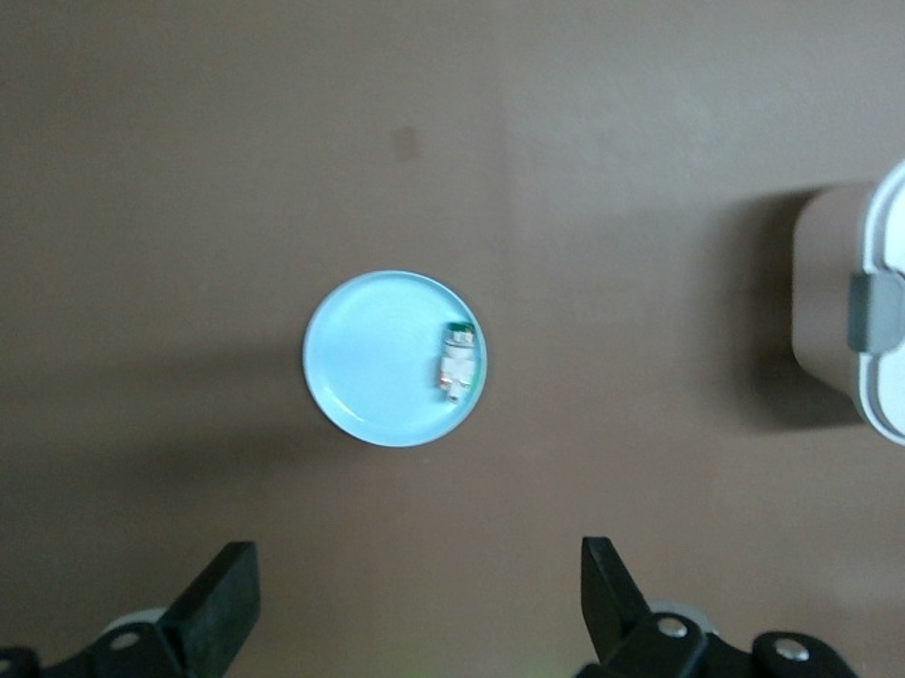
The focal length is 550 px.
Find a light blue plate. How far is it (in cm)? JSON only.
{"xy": [372, 352], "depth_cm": 57.1}
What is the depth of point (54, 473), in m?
0.595
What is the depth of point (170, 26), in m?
0.506
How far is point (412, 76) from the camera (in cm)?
51.8
